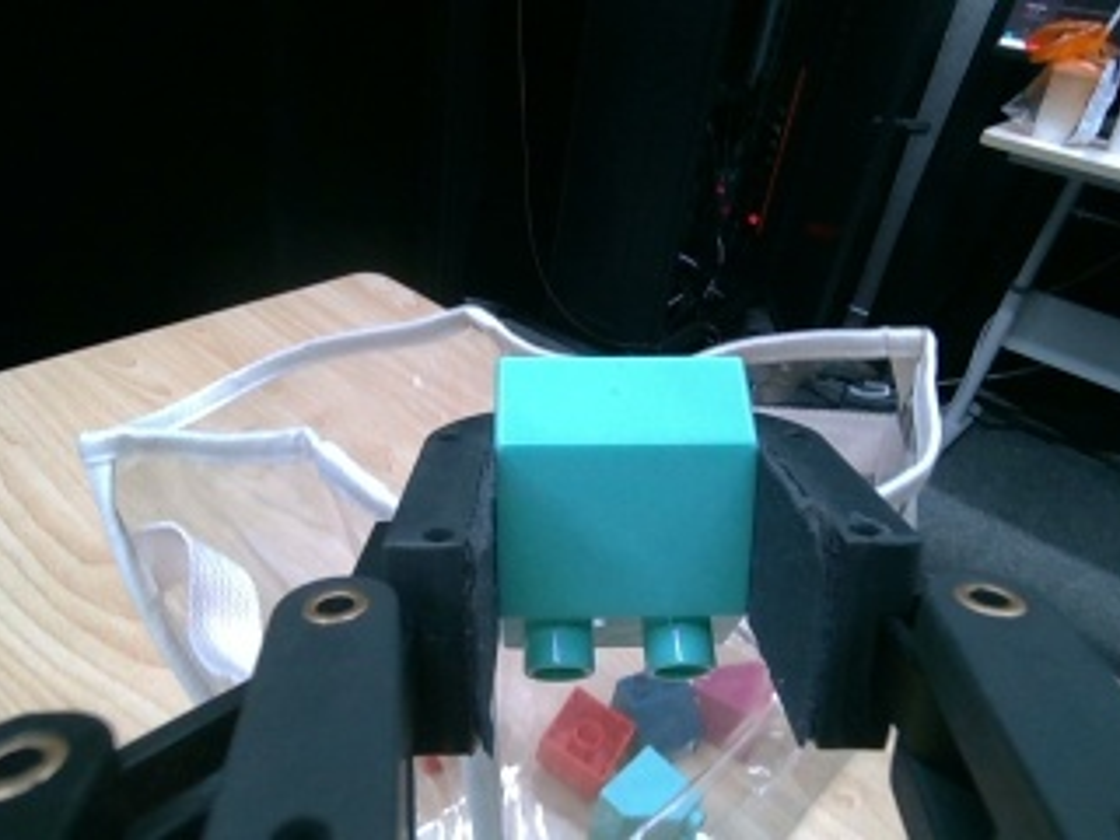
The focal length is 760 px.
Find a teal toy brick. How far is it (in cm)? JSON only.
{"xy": [621, 484], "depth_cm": 9.3}
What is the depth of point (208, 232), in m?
1.400
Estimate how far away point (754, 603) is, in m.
0.093
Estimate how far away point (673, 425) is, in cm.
9.4
